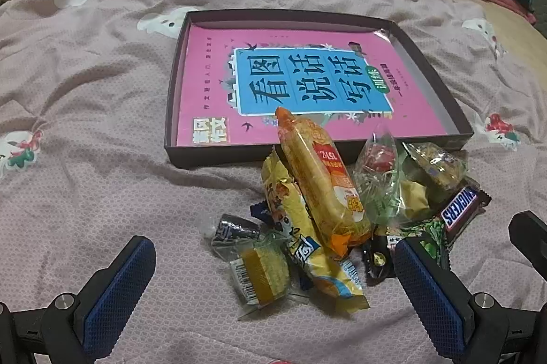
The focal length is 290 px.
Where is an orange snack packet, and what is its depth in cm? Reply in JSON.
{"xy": [318, 168], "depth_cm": 17.1}
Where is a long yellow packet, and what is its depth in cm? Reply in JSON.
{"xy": [336, 278], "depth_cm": 16.1}
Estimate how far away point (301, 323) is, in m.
0.169
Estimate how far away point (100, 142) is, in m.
0.221
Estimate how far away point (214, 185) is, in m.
0.216
